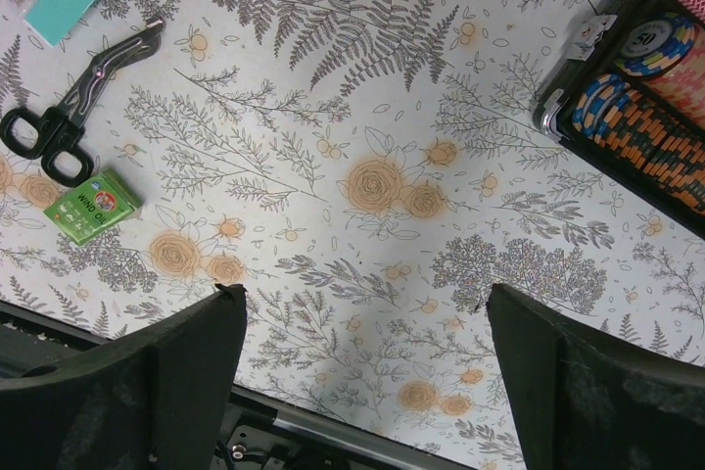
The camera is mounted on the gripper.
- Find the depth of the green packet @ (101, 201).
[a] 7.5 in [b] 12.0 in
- b
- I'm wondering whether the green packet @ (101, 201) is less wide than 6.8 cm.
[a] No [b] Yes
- b
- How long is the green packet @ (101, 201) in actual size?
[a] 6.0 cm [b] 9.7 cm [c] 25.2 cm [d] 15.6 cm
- a
